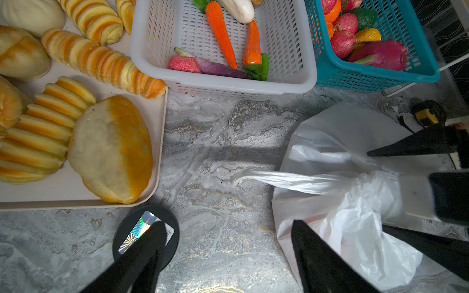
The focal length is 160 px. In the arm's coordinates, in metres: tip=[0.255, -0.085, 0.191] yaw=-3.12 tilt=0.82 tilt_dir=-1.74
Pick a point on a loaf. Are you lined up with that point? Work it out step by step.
Loaf: at (100, 62)
Where the gripper would land, going straight down: (206, 211)
Gap right in the image ≈ -0.178 m
Gap up in the image ≈ 0.208 m
Image right, in the arm's axes = (cos(yaw), sin(yaw)) = (cos(-3.12), sin(-3.12)) = (-1.000, -0.022)
Image up, in the arm's axes = (-sin(yaw), cos(yaw)) = (0.022, -1.000)
Move = gap right * image right + gap up * image up = -0.178 * (-1.000, -0.022) + 0.208 * (0.022, -1.000) = (0.183, -0.204) m
Goal = tip + move = (0.255, -0.085) + (0.183, -0.204) = (0.438, -0.289) m
Length of the move = sqrt(0.183^2 + (-0.204)^2) = 0.274 m
Lined up (within 0.02 m)? 0.274 >= 0.02, so no
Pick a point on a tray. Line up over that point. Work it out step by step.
Tray: at (61, 191)
Where the gripper would land, going straight down: (206, 211)
Gap right in the image ≈ -0.200 m
Gap up in the image ≈ 0.027 m
Image right, in the arm's axes = (cos(yaw), sin(yaw)) = (cos(-3.12), sin(-3.12)) = (-1.000, -0.022)
Image up, in the arm's axes = (-sin(yaw), cos(yaw)) = (0.022, -1.000)
Move = gap right * image right + gap up * image up = -0.200 * (-1.000, -0.022) + 0.027 * (0.022, -1.000) = (0.201, -0.023) m
Goal = tip + move = (0.255, -0.085) + (0.201, -0.023) = (0.456, -0.108) m
Length of the move = sqrt(0.201^2 + (-0.023)^2) = 0.202 m
Lined up already (within 0.02 m)? 0.202 >= 0.02, so no
